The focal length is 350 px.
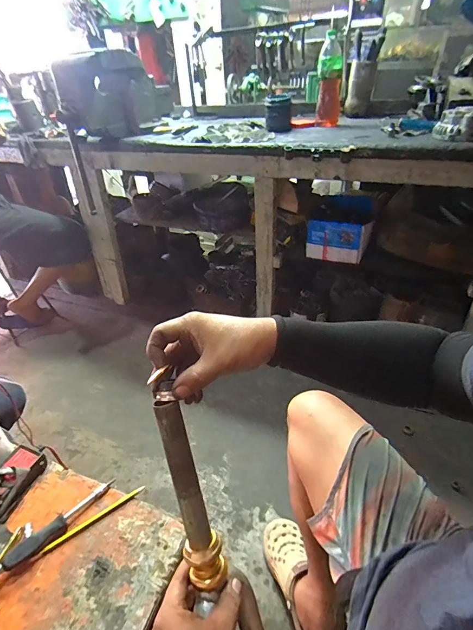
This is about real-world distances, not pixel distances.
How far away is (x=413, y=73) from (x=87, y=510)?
1.65 m

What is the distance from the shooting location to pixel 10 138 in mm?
1497

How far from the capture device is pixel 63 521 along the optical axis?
0.53 meters

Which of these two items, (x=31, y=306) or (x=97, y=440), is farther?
(x=31, y=306)

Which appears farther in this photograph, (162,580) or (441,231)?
(441,231)

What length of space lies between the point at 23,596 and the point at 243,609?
29.1 cm

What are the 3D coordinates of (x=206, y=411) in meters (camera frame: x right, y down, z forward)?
(-0.105, 0.336, 1.234)

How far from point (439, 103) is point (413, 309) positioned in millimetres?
688

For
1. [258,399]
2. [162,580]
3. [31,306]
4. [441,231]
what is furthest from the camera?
[31,306]

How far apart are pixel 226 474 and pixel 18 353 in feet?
3.79

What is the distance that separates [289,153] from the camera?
1.05 metres

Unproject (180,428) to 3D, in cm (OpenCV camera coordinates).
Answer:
(-6.2, 12.5, 38.7)

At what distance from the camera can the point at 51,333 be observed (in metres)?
1.72

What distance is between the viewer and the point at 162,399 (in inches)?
15.23

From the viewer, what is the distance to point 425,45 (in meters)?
1.35

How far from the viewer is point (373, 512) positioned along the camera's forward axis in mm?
547

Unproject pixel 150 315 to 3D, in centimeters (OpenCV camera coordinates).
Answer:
(-44.2, 0.3, 180.4)

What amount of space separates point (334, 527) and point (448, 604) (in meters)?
0.31

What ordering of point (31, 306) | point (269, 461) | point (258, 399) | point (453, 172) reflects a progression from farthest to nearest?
point (31, 306), point (258, 399), point (269, 461), point (453, 172)

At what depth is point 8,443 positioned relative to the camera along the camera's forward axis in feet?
2.05

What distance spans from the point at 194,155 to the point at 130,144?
26.5cm

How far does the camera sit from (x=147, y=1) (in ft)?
5.53

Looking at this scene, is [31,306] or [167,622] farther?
[31,306]
